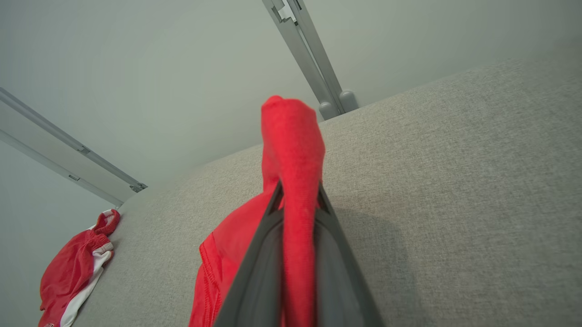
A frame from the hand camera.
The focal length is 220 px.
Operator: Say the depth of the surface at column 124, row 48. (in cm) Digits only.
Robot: 54
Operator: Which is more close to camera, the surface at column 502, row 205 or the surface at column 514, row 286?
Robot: surface at column 514, row 286
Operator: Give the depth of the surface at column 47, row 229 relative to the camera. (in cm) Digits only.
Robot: 68
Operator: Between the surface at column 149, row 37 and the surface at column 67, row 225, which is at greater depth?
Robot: surface at column 67, row 225
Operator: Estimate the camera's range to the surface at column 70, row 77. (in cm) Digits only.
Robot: 61
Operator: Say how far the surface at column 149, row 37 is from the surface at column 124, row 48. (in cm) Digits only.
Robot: 8
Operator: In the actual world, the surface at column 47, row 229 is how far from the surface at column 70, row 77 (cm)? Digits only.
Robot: 49
